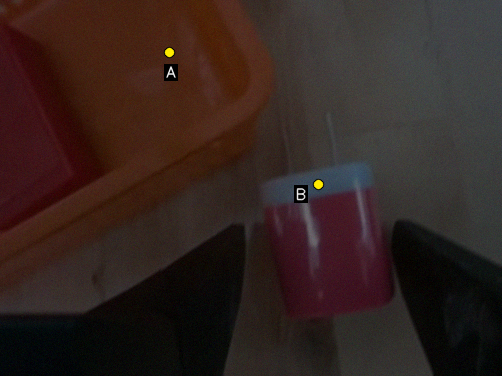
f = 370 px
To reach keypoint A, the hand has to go left.
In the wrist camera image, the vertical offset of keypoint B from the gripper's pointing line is 1 in up.
